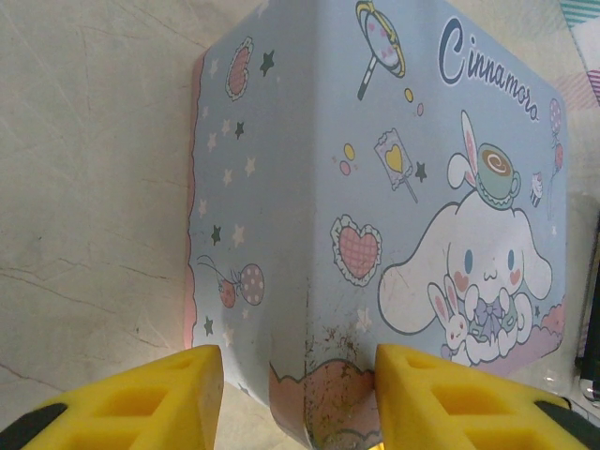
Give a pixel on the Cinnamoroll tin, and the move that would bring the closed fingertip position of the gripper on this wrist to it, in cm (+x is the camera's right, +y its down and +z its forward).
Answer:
[308, 187], offset (0.2, -4.4, -0.9)

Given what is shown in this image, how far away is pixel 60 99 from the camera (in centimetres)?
11.2

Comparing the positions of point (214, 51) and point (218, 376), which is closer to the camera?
point (218, 376)

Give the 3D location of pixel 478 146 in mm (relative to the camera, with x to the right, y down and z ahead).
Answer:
(64, -28, 127)

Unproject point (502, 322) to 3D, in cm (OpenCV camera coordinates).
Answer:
(7.8, 3.6, 13.6)

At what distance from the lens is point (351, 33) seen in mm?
91

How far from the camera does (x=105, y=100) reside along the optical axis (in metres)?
0.120

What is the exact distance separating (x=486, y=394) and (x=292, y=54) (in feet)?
0.282

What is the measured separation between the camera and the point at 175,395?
0.066m

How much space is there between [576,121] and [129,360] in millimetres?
554

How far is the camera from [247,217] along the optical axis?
0.336 ft

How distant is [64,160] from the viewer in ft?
0.369

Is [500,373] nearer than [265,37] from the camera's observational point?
No

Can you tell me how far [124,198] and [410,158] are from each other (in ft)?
0.304

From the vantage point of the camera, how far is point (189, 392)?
6.8cm

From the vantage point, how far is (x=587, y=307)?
457mm

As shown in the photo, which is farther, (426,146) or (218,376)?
(426,146)

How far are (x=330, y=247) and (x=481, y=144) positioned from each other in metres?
0.079
